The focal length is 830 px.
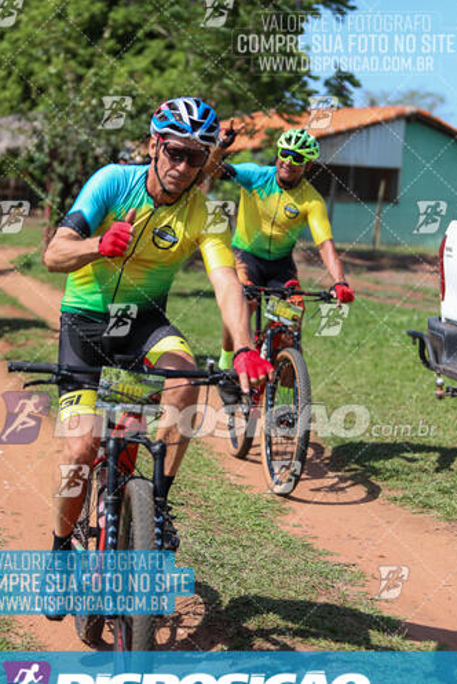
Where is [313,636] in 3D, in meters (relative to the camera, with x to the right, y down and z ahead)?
(0.43, 1.50, 4.21)

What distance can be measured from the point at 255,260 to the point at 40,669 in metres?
4.54

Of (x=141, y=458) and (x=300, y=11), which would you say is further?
(x=300, y=11)

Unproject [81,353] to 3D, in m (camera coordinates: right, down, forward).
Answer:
(-0.74, 0.06, 4.14)

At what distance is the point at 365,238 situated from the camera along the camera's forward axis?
33.4 m

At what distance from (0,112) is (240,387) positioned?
37321 millimetres

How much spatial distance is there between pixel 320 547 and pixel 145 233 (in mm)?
2584

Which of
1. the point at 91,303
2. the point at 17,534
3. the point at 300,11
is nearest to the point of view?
the point at 91,303

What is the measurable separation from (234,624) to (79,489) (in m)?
1.13

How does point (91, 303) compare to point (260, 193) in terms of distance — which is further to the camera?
point (260, 193)

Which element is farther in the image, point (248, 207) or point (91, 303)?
point (248, 207)

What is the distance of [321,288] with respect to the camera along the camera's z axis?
18.9 meters

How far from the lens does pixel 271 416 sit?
665 cm

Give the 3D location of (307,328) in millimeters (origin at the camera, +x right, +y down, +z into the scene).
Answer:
(1404, -244, 14686)

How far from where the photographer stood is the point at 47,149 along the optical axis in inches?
692

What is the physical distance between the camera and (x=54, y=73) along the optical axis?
2017cm

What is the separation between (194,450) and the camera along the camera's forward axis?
7.70 m

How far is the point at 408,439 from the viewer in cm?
812

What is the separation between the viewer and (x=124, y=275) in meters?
4.18

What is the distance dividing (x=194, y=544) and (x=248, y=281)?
2852 mm

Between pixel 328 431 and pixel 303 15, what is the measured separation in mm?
12788

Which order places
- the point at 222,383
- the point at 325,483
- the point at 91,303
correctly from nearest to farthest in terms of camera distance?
the point at 222,383 → the point at 91,303 → the point at 325,483

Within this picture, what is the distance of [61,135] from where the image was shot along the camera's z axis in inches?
695
